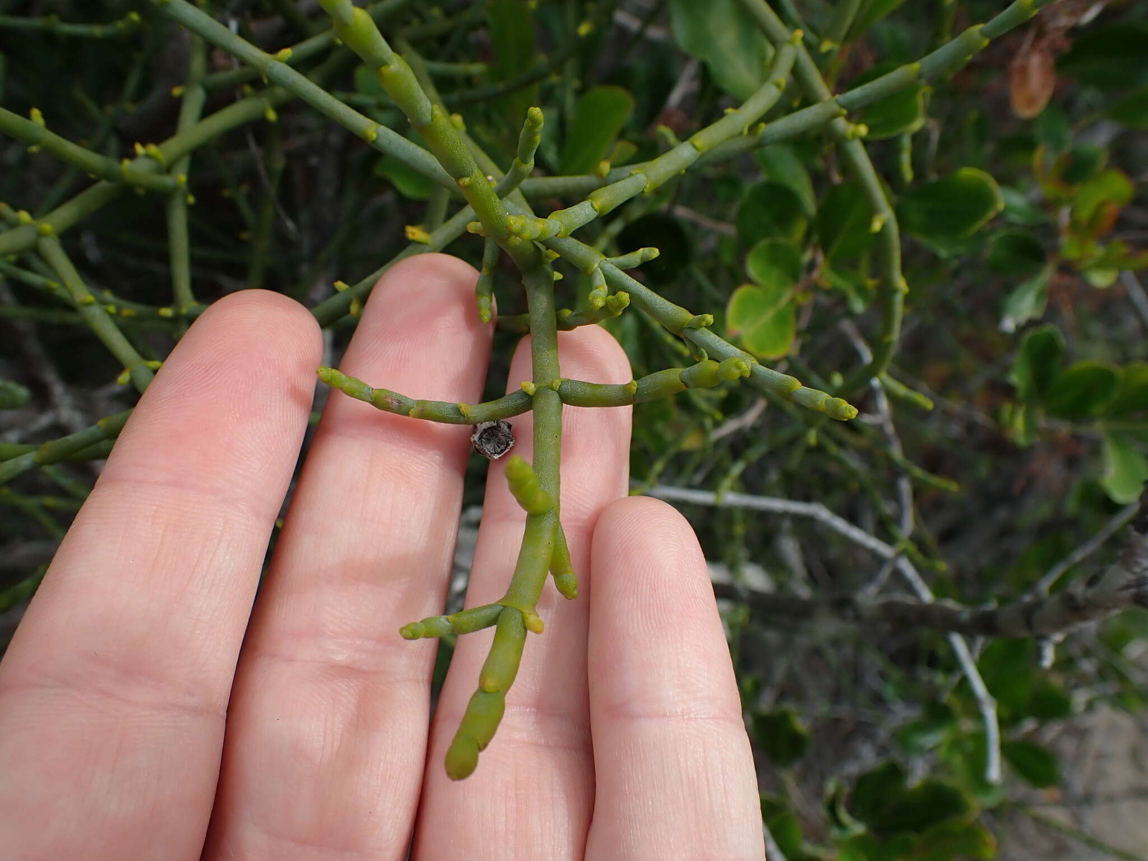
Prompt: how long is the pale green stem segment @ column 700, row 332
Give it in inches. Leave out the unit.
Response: 1.8

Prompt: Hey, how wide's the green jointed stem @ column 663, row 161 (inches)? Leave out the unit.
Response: 0.1

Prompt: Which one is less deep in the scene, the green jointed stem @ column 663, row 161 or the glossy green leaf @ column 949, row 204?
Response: green jointed stem

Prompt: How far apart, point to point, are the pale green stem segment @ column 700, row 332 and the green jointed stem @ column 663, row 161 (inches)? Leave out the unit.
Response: 0.9

